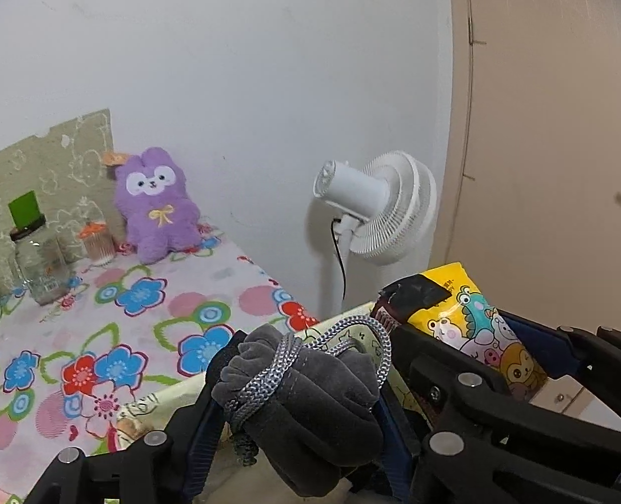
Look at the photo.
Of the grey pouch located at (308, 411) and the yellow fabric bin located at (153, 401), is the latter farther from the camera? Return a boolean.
true
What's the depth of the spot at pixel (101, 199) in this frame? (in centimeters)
51.2 centimeters, roughly.
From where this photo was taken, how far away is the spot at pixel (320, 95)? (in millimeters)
717 millimeters from the camera.
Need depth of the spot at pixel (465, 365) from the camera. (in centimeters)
It's about 8.0 centimeters away.
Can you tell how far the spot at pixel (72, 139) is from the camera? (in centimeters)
That's 42.9 centimeters.
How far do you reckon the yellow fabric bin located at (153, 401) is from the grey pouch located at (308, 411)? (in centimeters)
The distance is about 11.5 centimeters.
